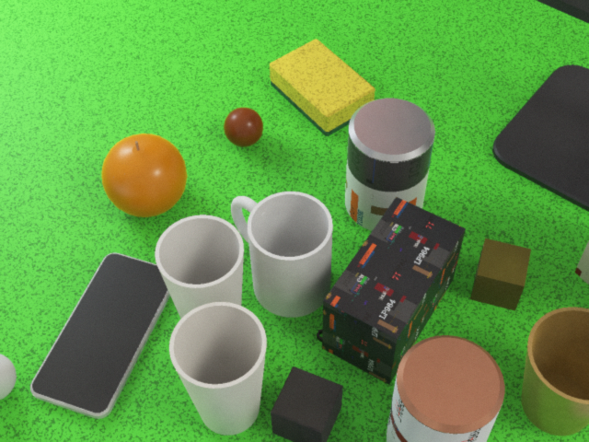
**Question:** Between the cup located at column 561, row 369 and the point at column 224, row 191, which is further from where the shot was taken?
(1) the point at column 224, row 191 (2) the cup located at column 561, row 369
**Answer:** 1

**Question:** camera to the cube located at column 501, row 274 distance pls
(1) 159 cm (2) 106 cm (3) 71 cm (4) 237 cm
**Answer:** 3

**Question:** what is distance between the point at column 536, row 179 and the cup located at column 561, row 369
(1) 13 cm (2) 20 cm
**Answer:** 2

**Question:** The point at column 373, row 262 — depth?
(1) 68 cm (2) 301 cm (3) 143 cm
**Answer:** 1

**Question:** closer one? the point at column 433, row 432 / the point at column 536, row 179
(1) the point at column 433, row 432 (2) the point at column 536, row 179
**Answer:** 1

**Question:** Give an estimate of the distance between the cube located at column 501, row 274 and the can located at column 445, row 392.
(1) 10 cm (2) 17 cm
**Answer:** 2

**Question:** Of the two, the can located at column 445, row 392 and the point at column 244, row 234, which one is farther back?
(1) the can located at column 445, row 392 (2) the point at column 244, row 234
**Answer:** 2

